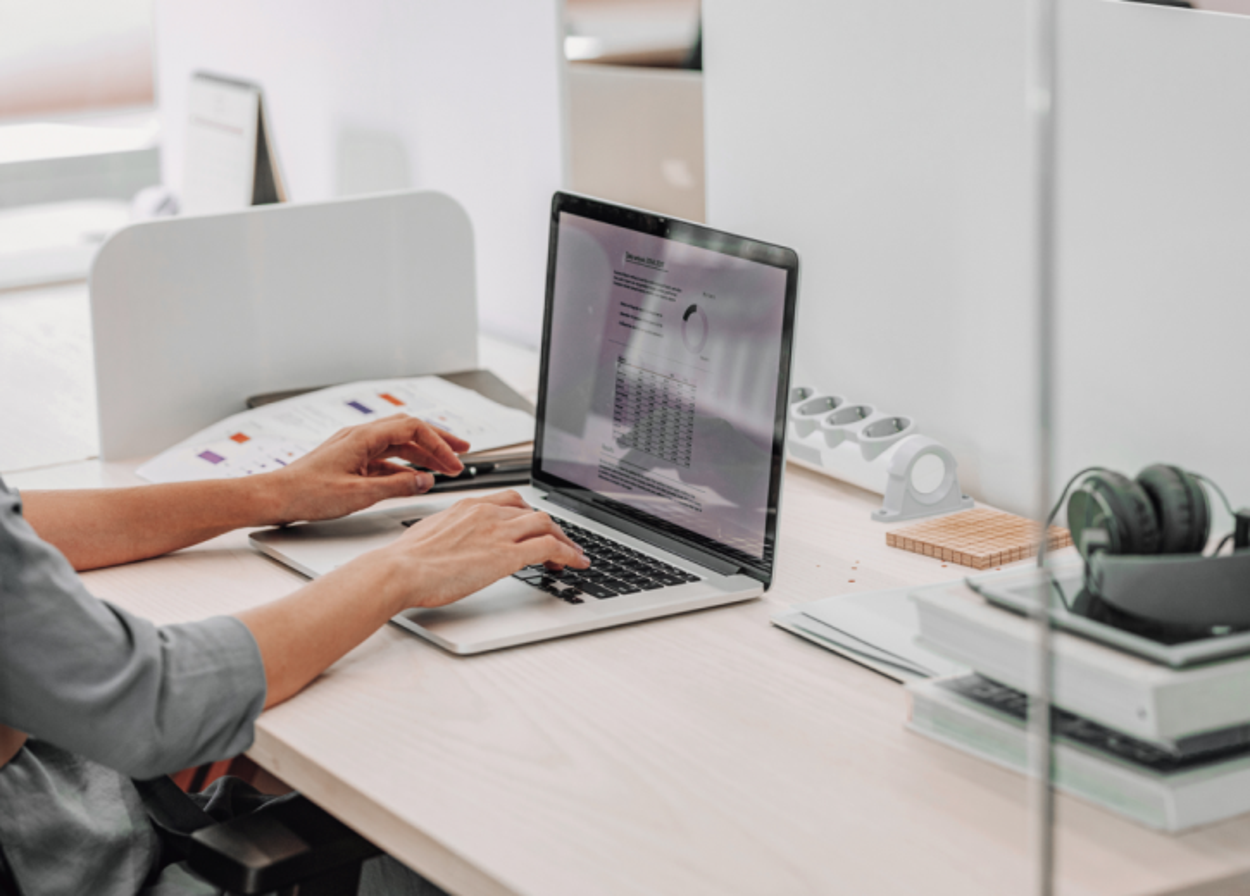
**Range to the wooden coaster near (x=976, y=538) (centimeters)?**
Roughly 177.0 centimeters

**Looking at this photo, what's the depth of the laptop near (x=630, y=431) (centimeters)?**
Roughly 176.9 centimeters

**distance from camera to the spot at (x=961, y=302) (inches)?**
Roughly 75.1 inches

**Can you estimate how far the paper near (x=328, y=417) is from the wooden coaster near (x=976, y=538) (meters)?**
Roughly 0.664 meters

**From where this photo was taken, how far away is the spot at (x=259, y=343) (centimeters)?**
Roughly 216.5 centimeters

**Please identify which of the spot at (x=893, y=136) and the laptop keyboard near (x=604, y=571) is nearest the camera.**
The laptop keyboard near (x=604, y=571)

